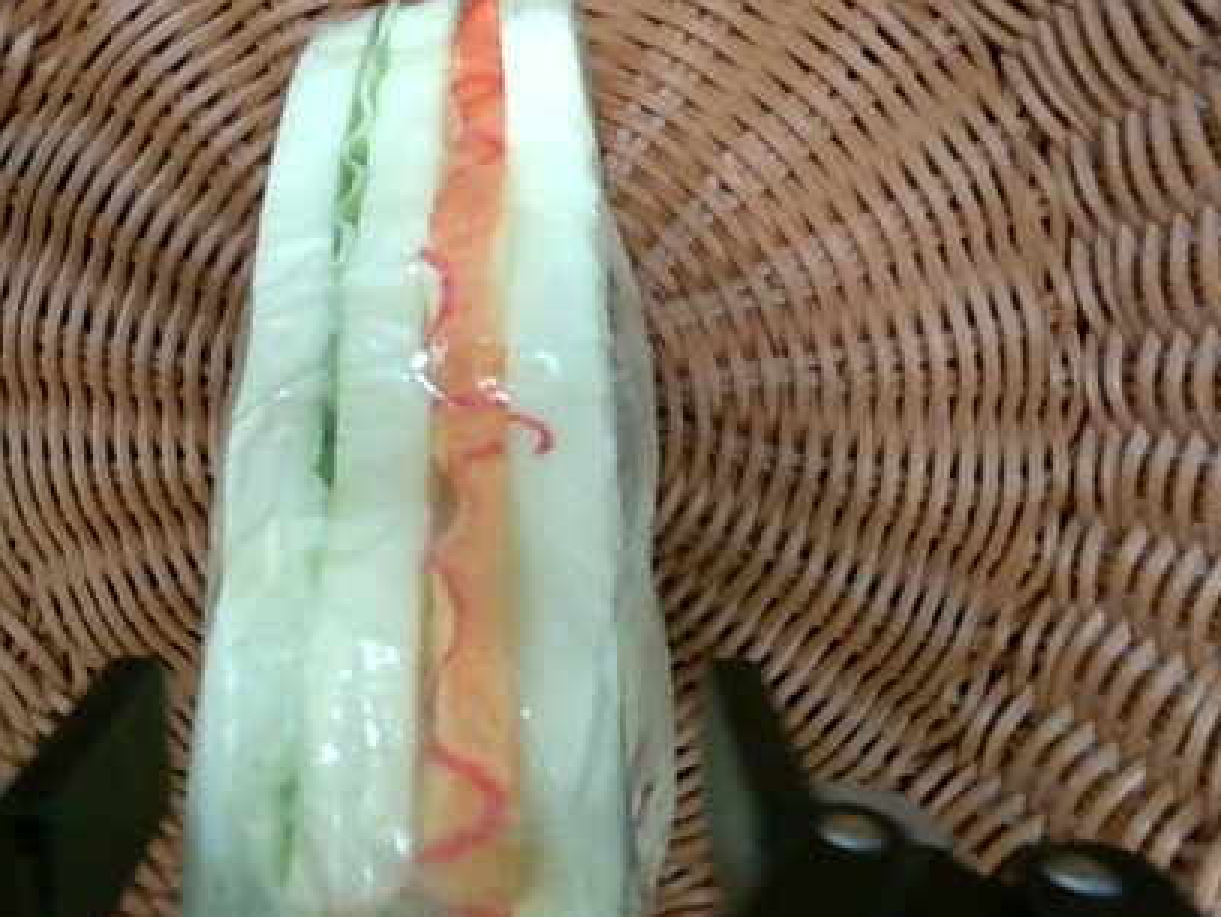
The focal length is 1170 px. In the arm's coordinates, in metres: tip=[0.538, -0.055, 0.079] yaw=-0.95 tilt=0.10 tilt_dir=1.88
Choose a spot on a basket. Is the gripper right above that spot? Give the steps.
Basket: at (1033, 190)
Spot straight below the gripper: (441, 698)
Gap right in the image ≈ 0.099 m
Gap up in the image ≈ 0.068 m
Image right, in the arm's axes = (cos(yaw), sin(yaw)) = (cos(-0.95), sin(-0.95)) = (0.582, -0.813)
Image up, in the arm's axes = (-sin(yaw), cos(yaw)) = (0.813, 0.582)
Move = gap right · image right + gap up · image up = 0.099 · (0.582, -0.813) + 0.068 · (0.813, 0.582) = (0.113, -0.041) m
Target = tip + move = (0.538, -0.055) + (0.113, -0.041) = (0.651, -0.096) m
Distance to move = √(0.113² + (-0.041)²) = 0.120 m
Lined up (within 0.02 m)? 0.120 ≥ 0.02, so no
